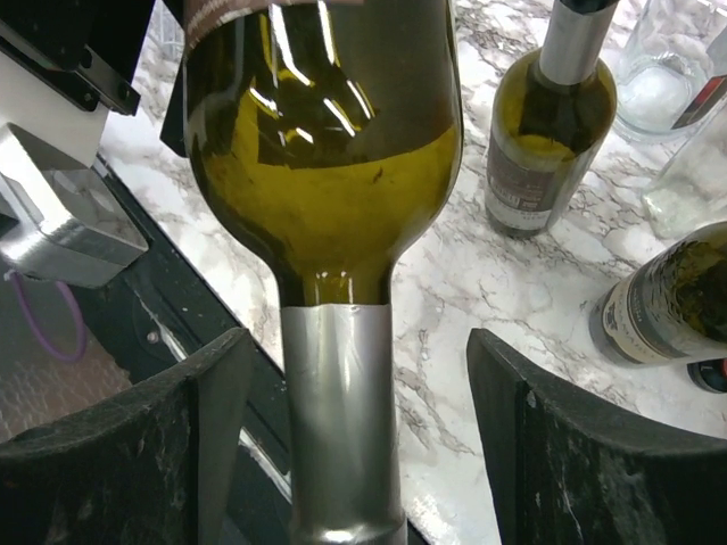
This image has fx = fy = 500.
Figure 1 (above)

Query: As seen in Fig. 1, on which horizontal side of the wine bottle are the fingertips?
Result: left
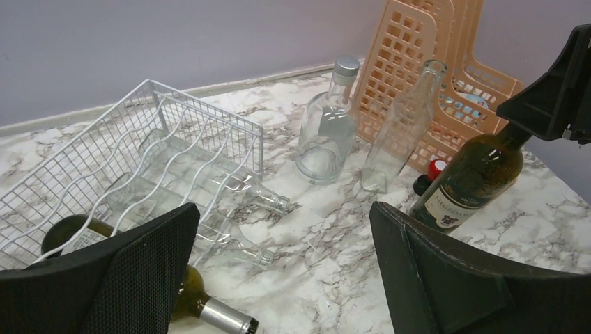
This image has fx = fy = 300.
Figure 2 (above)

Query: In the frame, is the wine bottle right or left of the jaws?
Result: right
